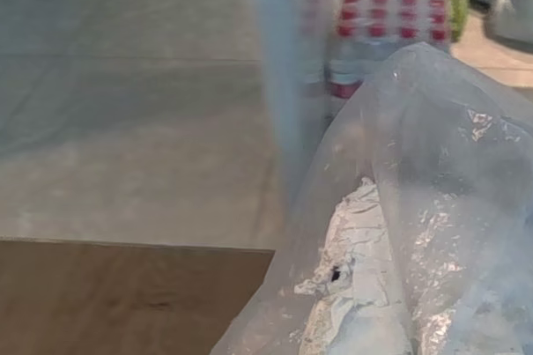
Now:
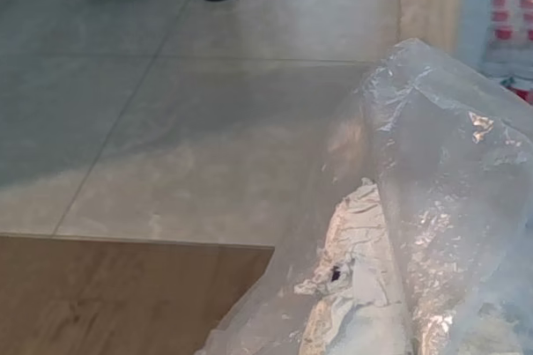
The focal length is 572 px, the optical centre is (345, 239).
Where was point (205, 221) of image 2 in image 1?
[74, 219]
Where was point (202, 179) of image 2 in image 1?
[79, 177]
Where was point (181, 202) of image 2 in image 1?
[54, 200]
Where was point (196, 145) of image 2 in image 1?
[81, 144]
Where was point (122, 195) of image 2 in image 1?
out of view
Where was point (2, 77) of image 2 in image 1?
out of view
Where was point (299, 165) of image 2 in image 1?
[177, 163]
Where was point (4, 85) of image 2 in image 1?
out of view
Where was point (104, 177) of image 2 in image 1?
out of view
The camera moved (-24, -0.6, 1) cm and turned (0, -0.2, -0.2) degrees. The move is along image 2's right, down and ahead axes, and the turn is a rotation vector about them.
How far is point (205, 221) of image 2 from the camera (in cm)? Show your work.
In image 1: (74, 219)
Lens distortion: small
With the camera's turn undone = (74, 219) rotated by (0, 0.2, 0.2) degrees = (77, 218)
Shift in x = 77 - 205 = -128 px
Pixels from centre = 77 - 345 = -268 px
Depth = (focal length · move right - pixels from centre · move ahead) / shift = (572 · (-24) - (-268) · 1) / (-128) = (-13728 - (-268)) / (-128) = -13460 / (-128) = 105.2 cm
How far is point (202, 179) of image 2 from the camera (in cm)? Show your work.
In image 1: (79, 177)
Lens distortion: small
With the camera's turn undone = (79, 177) rotated by (0, 0.2, 0.2) degrees = (82, 176)
Shift in x = 82 - 202 = -120 px
Pixels from centre = 82 - 345 = -263 px
Depth = (focal length · move right - pixels from centre · move ahead) / shift = (572 · (-24) - (-263) · 1) / (-120) = (-13728 - (-263)) / (-120) = -13465 / (-120) = 112.2 cm
